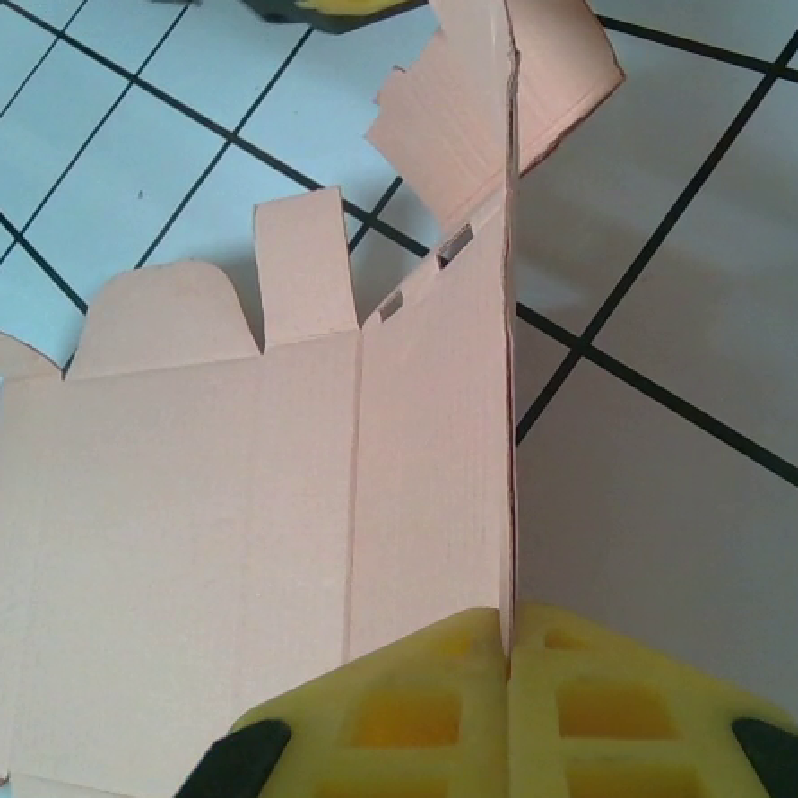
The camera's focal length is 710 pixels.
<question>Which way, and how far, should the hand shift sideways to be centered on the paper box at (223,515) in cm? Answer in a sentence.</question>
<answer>Lining my fingers up with the paper box takes a sideways move of 9.1 centimetres to the left.</answer>
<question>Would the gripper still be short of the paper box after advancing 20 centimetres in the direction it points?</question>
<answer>No</answer>
